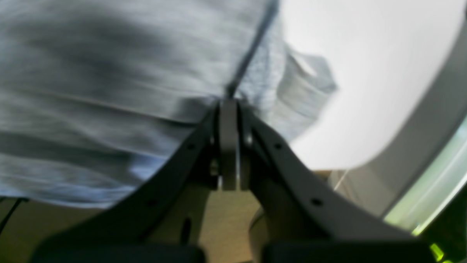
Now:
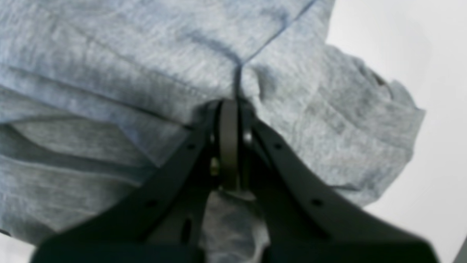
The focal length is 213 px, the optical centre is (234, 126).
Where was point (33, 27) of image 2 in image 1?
out of view
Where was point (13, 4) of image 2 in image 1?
out of view
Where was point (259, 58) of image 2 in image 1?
out of view
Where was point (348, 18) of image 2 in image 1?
out of view
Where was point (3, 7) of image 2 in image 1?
out of view
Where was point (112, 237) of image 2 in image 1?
on the gripper
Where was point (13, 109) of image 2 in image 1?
out of view
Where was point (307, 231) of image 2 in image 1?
on the gripper
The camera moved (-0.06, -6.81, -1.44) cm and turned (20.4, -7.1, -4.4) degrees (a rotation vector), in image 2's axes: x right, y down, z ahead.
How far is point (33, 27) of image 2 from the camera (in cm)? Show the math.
Same point in image 1: out of view, so can't triangulate
Depth by eye ≈ 9.0 cm
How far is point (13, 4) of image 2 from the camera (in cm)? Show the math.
Same point in image 1: out of view, so can't triangulate
Depth by eye ≈ 8.8 cm
